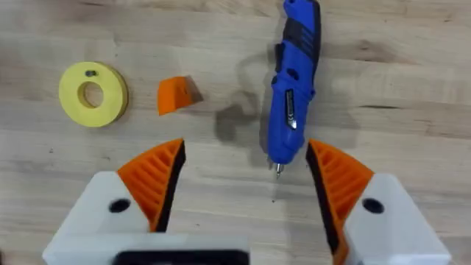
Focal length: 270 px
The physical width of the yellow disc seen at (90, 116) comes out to 9.2 centimetres.
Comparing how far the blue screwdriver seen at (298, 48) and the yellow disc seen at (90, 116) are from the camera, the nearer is the blue screwdriver.
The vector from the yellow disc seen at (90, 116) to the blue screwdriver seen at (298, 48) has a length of 29.2 centimetres.
